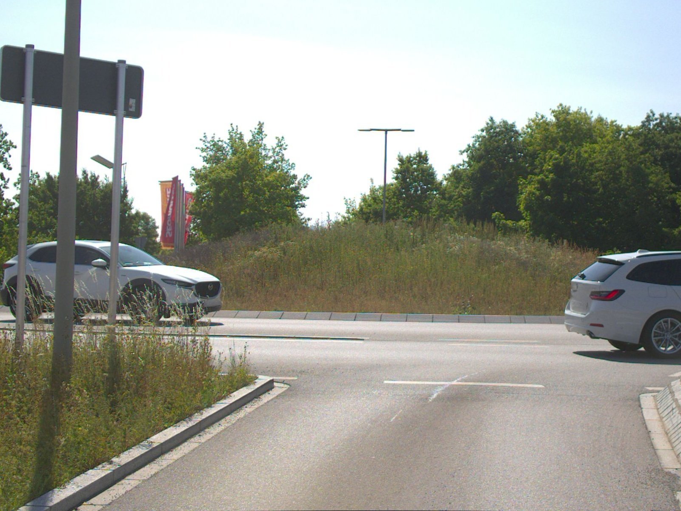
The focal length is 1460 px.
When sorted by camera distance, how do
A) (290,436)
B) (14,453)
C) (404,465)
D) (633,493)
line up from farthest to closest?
1. (290,436)
2. (404,465)
3. (633,493)
4. (14,453)

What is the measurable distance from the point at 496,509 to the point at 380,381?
6.87 m

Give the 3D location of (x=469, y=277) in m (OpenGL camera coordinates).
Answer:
(3.21, -0.53, -36.21)

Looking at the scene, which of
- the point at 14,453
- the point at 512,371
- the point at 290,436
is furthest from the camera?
the point at 512,371

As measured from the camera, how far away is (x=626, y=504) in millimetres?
8401

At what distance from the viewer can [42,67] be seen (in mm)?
13194

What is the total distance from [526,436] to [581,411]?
1.79 meters

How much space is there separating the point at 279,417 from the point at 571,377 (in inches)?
195

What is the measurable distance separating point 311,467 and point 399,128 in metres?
56.7

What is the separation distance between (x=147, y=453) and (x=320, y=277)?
92.8ft

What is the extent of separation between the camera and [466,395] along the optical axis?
13949 mm

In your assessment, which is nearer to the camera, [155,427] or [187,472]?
[187,472]

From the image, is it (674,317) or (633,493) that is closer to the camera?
(633,493)

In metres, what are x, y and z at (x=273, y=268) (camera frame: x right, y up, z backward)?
(-1.80, -0.34, -39.36)

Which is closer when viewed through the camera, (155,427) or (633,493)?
(633,493)

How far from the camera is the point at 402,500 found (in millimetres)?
8331

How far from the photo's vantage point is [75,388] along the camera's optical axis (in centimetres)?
964

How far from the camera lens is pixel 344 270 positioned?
125ft

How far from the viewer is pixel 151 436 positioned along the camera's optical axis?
32.5ft

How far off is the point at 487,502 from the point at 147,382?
12.8ft

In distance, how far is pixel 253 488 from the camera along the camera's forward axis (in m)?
8.69

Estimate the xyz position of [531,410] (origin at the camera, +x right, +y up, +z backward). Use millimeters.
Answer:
(1687, -1359, -12834)

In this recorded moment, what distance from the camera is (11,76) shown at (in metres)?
13.1
